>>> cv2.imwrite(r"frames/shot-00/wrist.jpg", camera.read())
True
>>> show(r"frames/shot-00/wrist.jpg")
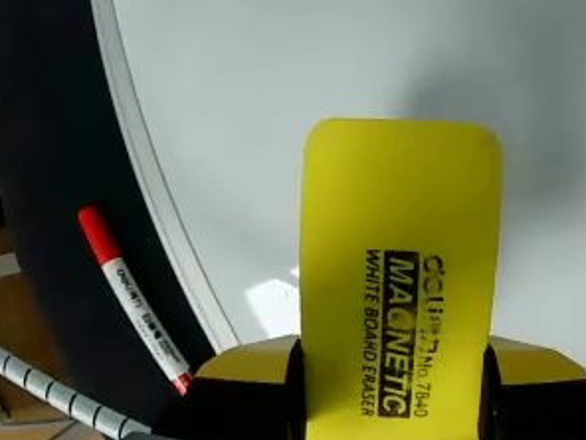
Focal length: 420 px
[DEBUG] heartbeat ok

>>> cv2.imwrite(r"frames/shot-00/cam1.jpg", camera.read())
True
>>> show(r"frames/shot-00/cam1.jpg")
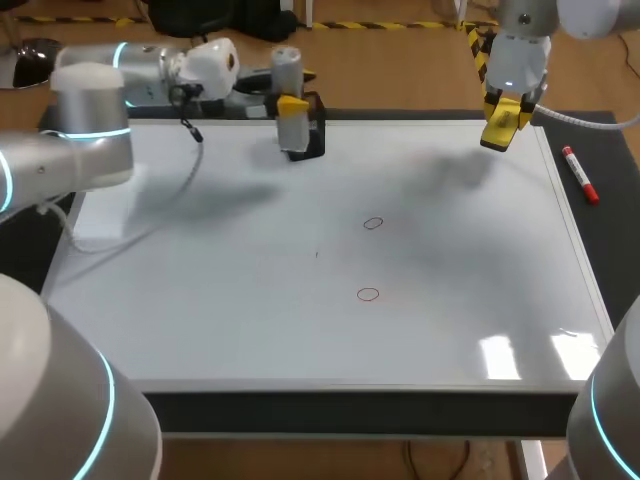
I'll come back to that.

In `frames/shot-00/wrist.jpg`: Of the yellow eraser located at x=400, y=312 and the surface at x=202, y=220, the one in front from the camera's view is the yellow eraser located at x=400, y=312.
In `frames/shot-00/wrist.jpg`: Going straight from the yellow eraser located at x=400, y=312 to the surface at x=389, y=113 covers 127 millimeters.
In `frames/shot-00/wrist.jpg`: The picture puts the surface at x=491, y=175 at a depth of 87 millimeters.
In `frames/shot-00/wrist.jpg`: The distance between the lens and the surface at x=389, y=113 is 192 millimeters.
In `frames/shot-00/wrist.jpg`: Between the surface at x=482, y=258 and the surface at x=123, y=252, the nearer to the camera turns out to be the surface at x=482, y=258.
